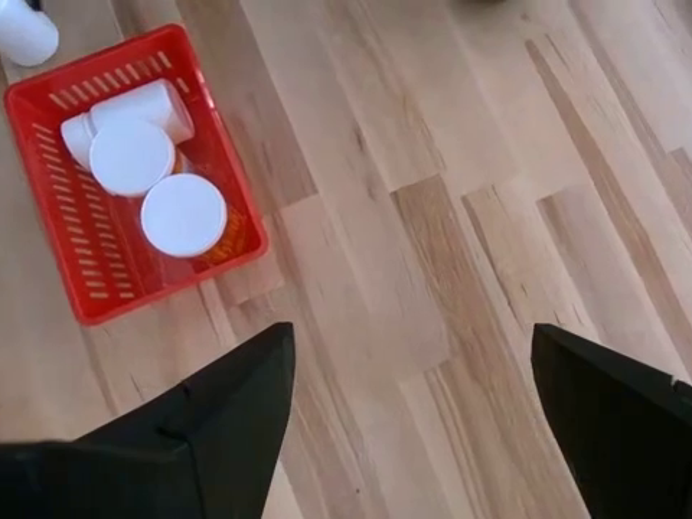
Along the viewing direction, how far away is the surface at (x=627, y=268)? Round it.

30 cm from the camera.

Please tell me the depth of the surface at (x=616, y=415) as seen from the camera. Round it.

Roughly 7 cm from the viewpoint.

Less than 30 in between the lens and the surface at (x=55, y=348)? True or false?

true

